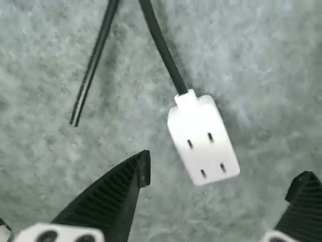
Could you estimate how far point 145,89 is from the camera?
0.458 feet

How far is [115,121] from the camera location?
0.149 m

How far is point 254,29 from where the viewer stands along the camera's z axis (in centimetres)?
12.5

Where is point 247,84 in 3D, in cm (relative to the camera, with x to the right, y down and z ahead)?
(5.4, -2.0, 13.9)

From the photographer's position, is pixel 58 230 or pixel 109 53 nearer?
pixel 58 230

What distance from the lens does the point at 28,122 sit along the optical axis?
149mm

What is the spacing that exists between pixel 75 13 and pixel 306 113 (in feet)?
0.497

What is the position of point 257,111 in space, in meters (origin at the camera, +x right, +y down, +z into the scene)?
(0.064, -0.004, 0.148)

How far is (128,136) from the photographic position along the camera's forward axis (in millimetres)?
154

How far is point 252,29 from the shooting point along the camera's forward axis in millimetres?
125

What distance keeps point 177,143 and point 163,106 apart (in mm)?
25

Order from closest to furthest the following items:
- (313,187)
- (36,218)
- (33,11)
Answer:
1. (313,187)
2. (33,11)
3. (36,218)

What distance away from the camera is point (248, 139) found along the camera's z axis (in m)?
0.157

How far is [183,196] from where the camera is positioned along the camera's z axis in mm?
180

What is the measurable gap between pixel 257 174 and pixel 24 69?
0.562 feet

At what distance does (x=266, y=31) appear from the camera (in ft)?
0.413

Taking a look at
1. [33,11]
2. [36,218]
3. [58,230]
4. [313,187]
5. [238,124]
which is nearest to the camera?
[58,230]

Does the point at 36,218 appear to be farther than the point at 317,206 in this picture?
Yes

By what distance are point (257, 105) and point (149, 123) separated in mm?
70

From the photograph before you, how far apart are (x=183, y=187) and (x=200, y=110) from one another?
7.5 cm

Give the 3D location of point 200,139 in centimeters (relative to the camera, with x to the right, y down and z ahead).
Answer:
(2.5, 1.2, 13.5)

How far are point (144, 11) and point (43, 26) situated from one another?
56mm

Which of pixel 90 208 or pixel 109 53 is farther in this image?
pixel 109 53
